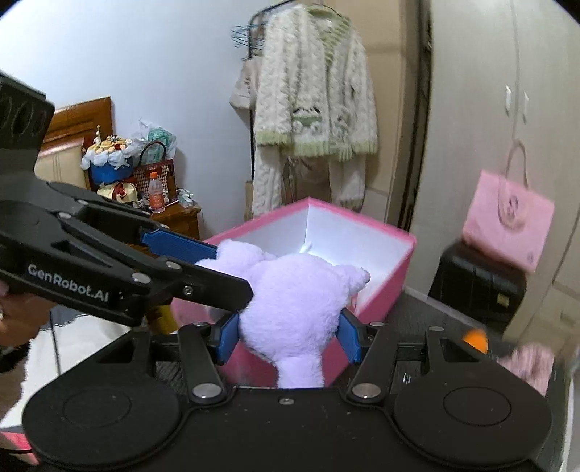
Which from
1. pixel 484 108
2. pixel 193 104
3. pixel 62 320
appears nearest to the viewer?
pixel 62 320

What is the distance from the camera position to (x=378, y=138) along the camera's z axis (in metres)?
1.159

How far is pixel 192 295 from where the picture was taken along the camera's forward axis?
0.387 ft

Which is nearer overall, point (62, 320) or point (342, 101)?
point (62, 320)

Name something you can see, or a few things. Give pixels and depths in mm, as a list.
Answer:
- lilac plush toy (294,312): 137 mm

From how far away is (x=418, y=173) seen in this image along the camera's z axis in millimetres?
1008

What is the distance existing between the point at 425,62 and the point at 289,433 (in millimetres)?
1339

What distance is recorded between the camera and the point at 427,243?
1.064 m

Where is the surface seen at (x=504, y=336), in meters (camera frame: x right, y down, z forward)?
(0.991, 0.385, 0.889)

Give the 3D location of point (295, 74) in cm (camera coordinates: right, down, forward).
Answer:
(3.3, -63.9, 82.3)

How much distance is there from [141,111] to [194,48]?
0.440 meters

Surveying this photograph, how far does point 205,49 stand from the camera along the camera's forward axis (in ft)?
3.585

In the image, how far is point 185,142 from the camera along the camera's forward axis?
130.4cm

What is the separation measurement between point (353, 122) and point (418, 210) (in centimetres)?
47.1

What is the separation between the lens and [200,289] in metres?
0.121

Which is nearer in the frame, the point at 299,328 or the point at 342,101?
the point at 299,328

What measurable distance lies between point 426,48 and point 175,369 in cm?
143.5

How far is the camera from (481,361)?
60 millimetres
